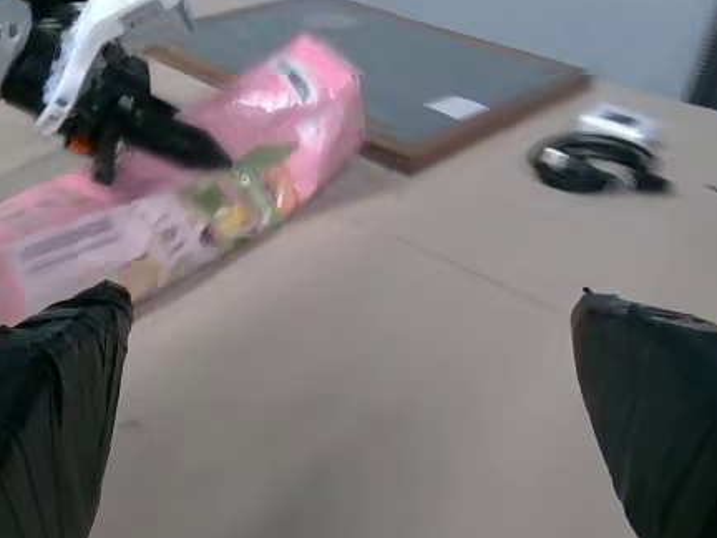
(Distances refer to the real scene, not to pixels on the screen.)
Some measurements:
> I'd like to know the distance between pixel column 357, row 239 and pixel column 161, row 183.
4.7 inches
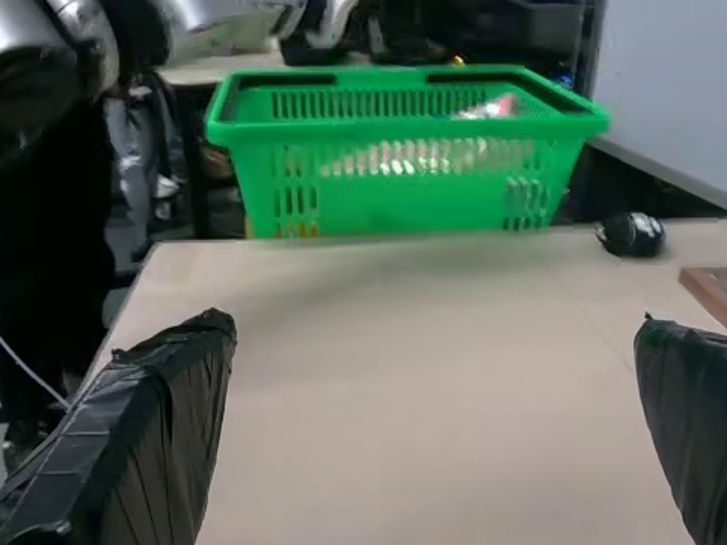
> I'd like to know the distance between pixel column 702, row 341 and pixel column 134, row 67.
14.8 inches
